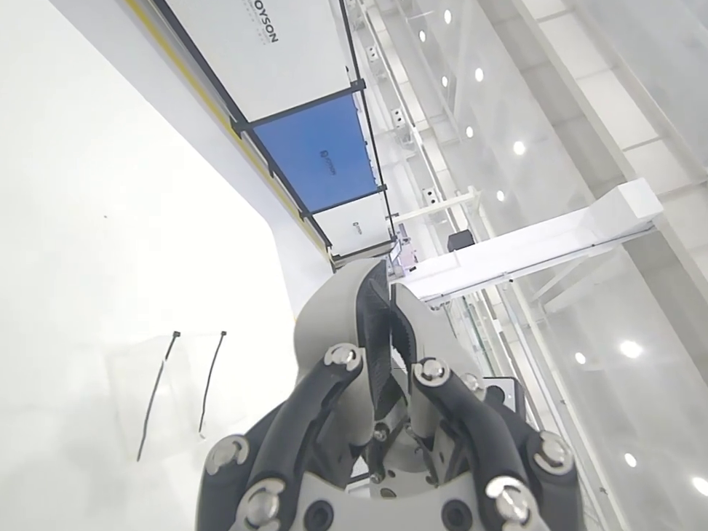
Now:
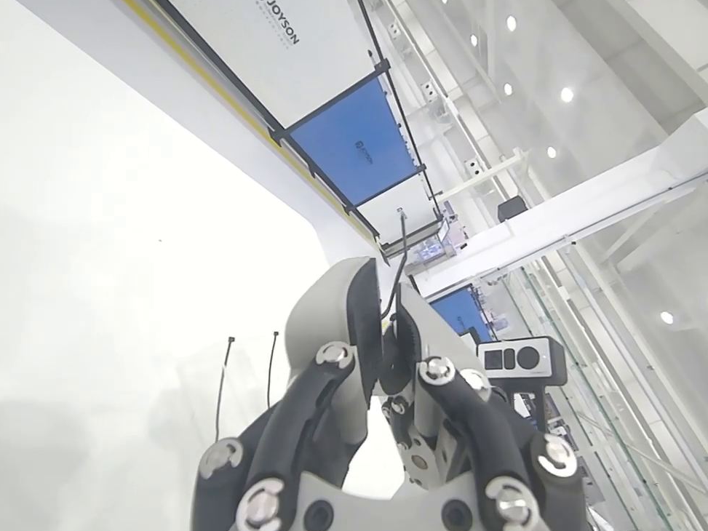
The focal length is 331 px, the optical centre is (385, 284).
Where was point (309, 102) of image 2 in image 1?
[278, 102]
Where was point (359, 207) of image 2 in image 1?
[315, 215]
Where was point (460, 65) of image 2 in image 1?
[430, 101]
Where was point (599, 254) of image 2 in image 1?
[531, 293]
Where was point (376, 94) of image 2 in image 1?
[348, 109]
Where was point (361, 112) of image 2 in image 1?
[330, 122]
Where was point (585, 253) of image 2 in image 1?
[519, 291]
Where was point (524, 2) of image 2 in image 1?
[492, 59]
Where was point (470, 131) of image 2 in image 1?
[431, 162]
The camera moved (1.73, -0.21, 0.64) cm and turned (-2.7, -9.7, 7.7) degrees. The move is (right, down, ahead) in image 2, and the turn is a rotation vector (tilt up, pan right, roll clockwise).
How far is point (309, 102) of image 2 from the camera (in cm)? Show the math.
In image 1: (278, 102)
Lens distortion: small
Corrected for the turn = (278, 102) rotated by (2.7, 9.7, -7.7) degrees = (312, 102)
Shift in x = 312 - 309 = 3 px, too small to triangulate
Estimated depth ≈ 233.2 cm
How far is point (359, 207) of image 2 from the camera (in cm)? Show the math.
In image 1: (315, 215)
Lens distortion: small
Corrected for the turn = (315, 215) rotated by (2.7, 9.7, -7.7) degrees = (362, 207)
Shift in x = 362 - 359 = 3 px, too small to triangulate
Estimated depth ≈ 354.9 cm
